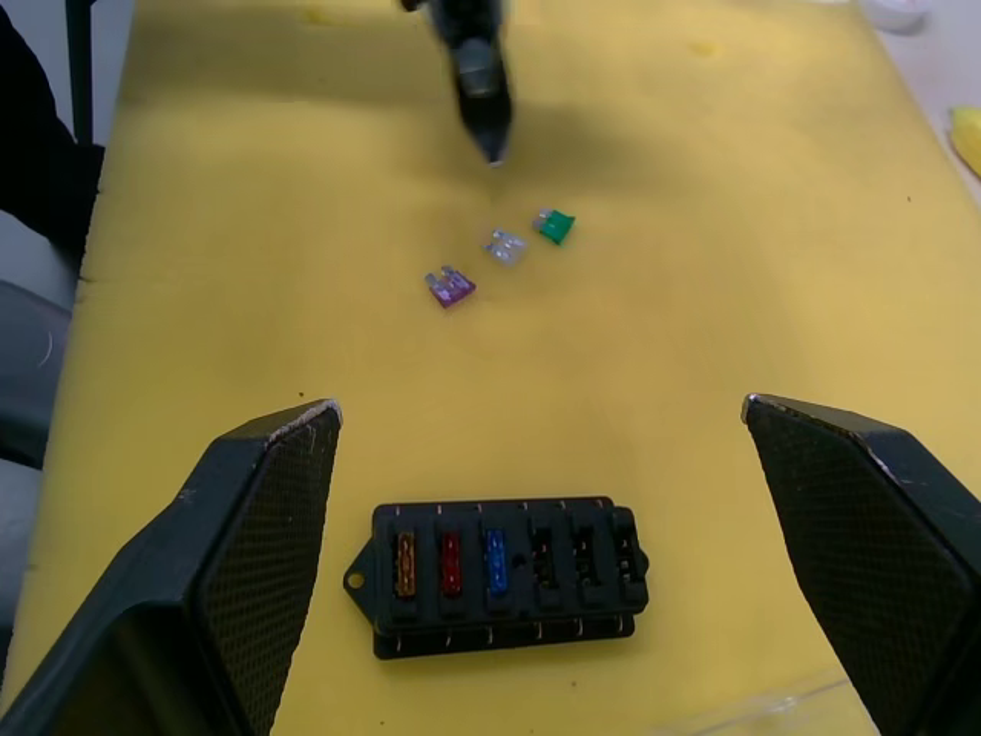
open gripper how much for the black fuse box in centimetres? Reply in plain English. About 4.9 cm, judging by the image.
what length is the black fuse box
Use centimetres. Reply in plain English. Probably 10.5 cm.
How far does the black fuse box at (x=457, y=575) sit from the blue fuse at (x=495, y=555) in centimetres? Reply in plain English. About 1.4 cm apart.
